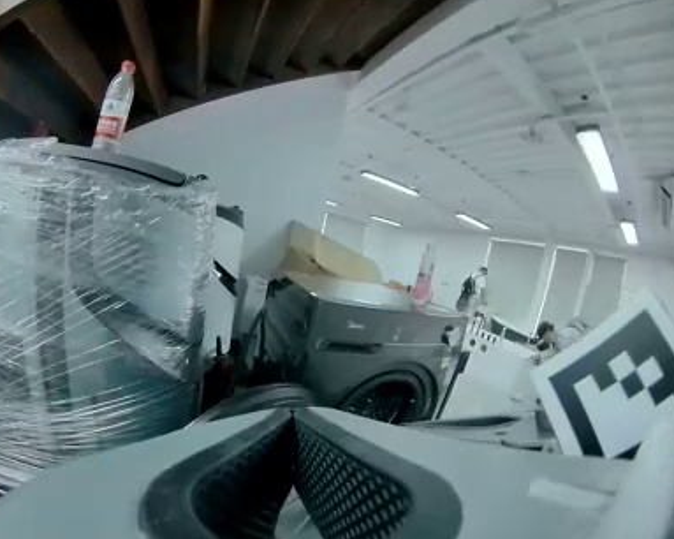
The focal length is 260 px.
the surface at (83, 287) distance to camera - 351mm
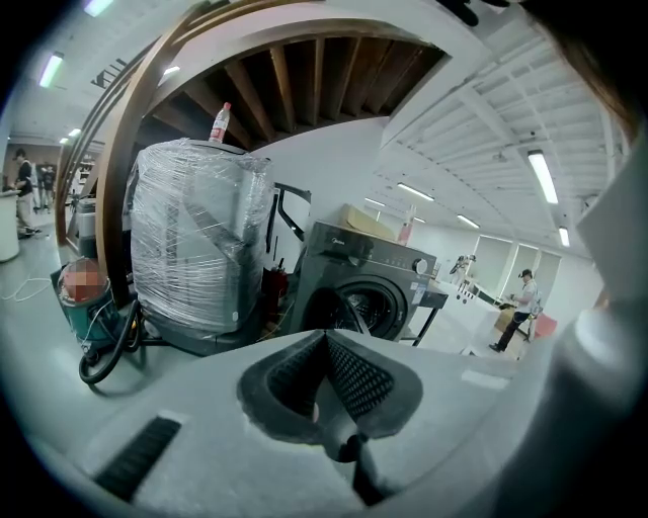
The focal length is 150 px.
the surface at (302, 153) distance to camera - 1667mm
